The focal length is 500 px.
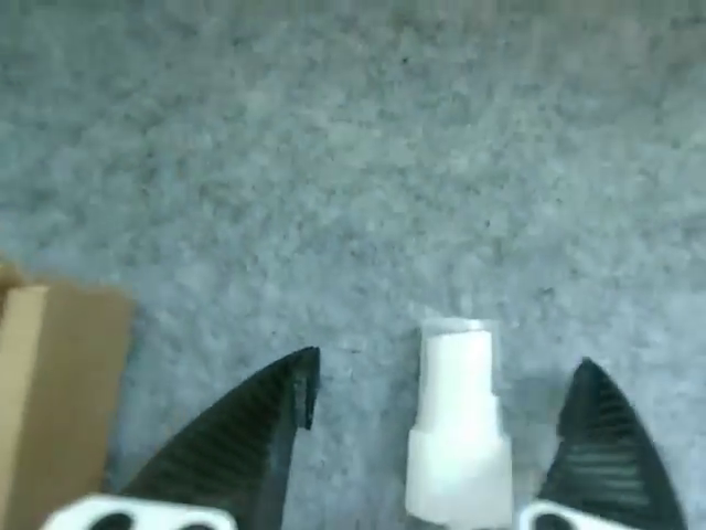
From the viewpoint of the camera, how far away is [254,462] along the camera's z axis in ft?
0.290

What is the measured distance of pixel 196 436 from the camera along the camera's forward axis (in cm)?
9.2

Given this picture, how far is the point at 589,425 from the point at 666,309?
0.047 metres

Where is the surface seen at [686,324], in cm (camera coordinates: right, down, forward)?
(7.9, 1.4, 12.4)

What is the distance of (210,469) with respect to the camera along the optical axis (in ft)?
0.281

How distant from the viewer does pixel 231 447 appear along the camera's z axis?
0.298 ft

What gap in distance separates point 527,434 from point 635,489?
1.54 inches

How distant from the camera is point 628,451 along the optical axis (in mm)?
89

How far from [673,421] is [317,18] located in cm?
13.2

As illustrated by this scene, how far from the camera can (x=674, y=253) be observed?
0.411 feet

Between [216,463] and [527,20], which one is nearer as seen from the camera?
[216,463]

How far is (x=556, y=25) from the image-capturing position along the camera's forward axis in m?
0.128

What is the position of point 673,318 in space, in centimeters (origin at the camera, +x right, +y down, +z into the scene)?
(7.6, 1.3, 12.4)

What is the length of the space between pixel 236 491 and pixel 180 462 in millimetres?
12

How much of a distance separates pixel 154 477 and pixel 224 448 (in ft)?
0.040

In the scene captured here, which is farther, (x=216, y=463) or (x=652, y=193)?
(x=652, y=193)

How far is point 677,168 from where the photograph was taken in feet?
0.419

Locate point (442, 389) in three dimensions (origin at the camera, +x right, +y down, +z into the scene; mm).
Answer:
(17, 28, 112)

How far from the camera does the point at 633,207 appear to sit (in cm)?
12.6
